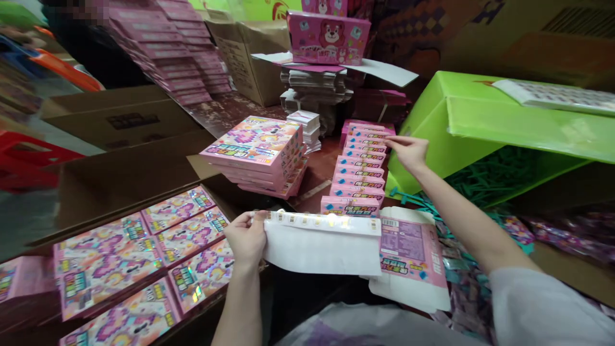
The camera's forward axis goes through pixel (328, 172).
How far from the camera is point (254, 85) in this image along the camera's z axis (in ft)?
2.723

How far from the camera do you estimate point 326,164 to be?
25.48 inches

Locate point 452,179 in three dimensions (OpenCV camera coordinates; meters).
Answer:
(0.458, 0.033, 0.564)

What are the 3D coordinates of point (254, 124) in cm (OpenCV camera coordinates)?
(-16.5, -14.2, 34.3)

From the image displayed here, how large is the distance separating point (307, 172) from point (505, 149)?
68.6 cm

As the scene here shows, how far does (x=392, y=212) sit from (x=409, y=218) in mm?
49

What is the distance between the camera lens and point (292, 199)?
0.520 metres

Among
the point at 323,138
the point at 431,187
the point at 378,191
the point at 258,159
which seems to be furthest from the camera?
the point at 323,138

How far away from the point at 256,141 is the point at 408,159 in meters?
0.312

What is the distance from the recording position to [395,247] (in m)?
0.412

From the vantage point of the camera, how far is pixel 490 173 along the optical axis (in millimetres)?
552

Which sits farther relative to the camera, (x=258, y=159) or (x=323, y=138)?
(x=323, y=138)

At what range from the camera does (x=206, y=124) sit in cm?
79.4

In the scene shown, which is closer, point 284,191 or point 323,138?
point 284,191

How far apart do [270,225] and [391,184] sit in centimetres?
46.1

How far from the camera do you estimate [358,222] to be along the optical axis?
25.6cm

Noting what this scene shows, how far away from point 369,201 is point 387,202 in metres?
0.227

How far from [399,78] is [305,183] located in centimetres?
55.8

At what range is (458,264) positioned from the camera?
40.7 cm

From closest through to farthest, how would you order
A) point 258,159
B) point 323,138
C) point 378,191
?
point 258,159 → point 378,191 → point 323,138

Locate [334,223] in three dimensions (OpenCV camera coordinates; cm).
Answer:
(1.1, 11.5, 25.8)

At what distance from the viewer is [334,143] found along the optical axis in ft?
2.464

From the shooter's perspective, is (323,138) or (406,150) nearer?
(406,150)
